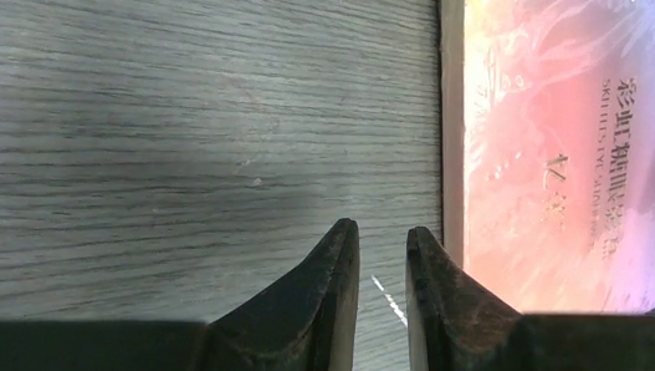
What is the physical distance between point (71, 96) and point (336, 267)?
0.230 feet

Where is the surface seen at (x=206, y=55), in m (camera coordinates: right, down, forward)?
(-0.030, -0.033, 0.138)

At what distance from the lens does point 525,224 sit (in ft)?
0.67

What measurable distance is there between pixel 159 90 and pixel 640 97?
0.20 m

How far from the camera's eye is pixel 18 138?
0.394ft

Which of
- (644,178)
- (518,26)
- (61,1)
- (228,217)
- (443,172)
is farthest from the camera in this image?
(644,178)

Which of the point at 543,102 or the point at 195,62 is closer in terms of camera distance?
the point at 195,62

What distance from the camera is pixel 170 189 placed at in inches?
5.55

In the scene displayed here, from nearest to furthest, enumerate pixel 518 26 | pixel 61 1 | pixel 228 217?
pixel 61 1
pixel 228 217
pixel 518 26

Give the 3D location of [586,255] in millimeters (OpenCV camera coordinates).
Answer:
(116, 31, 229)

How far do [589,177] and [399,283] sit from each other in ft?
0.31

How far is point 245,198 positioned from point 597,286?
17.8 centimetres

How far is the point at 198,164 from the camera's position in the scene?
0.14 metres

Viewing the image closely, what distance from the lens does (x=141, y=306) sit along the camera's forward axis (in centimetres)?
14.3

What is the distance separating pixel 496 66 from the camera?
175 millimetres

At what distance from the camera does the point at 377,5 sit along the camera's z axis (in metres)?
0.16

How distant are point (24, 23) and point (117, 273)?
0.06 m

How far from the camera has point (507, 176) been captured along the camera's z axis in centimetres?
19.2

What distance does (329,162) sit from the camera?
0.17 metres

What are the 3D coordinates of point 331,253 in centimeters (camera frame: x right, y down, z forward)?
(0.1, 1.4, 11.6)

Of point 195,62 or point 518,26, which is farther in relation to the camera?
point 518,26

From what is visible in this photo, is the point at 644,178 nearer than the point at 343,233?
No

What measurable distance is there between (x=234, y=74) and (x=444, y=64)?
74mm
